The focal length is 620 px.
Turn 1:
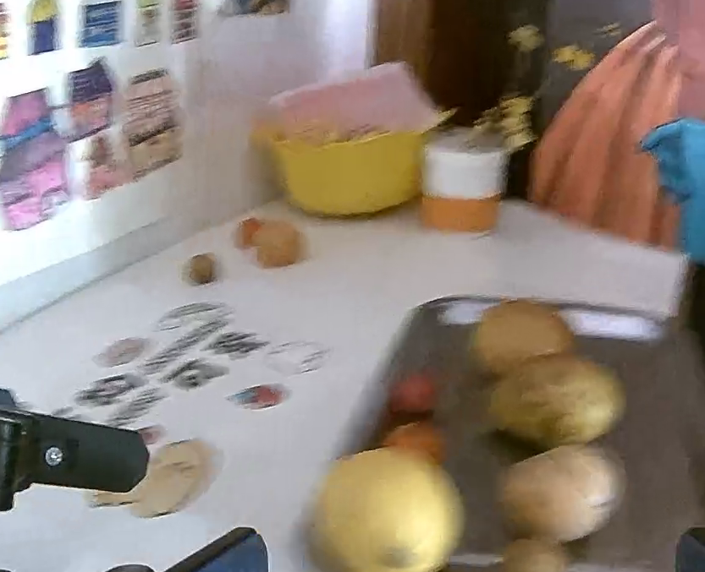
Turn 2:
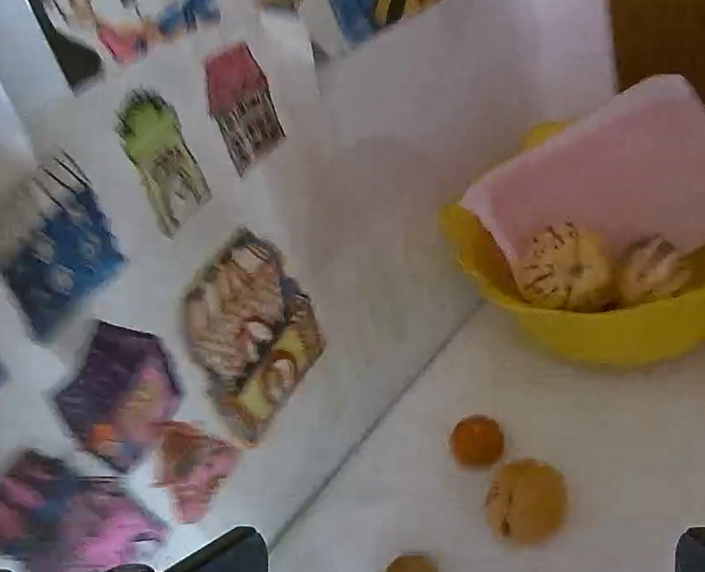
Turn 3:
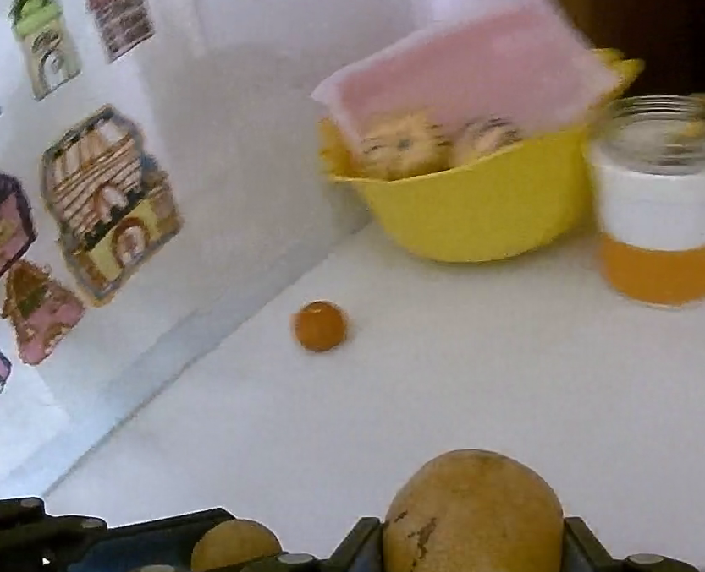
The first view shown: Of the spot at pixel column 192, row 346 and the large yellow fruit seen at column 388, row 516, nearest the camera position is the large yellow fruit seen at column 388, row 516.
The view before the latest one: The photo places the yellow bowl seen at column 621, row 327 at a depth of 32.8 centimetres.
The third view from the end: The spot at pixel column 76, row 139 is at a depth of 49.7 centimetres.
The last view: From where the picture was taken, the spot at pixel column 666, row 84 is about 53.4 centimetres away.
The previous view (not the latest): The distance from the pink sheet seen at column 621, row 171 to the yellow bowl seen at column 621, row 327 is 9.8 centimetres.
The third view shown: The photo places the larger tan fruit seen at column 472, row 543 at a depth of 11.5 centimetres.
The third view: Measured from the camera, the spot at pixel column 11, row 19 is 29.2 centimetres away.
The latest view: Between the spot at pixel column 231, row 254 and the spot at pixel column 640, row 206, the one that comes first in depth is the spot at pixel column 640, row 206.
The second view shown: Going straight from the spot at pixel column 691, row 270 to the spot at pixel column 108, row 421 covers 31.8 centimetres.
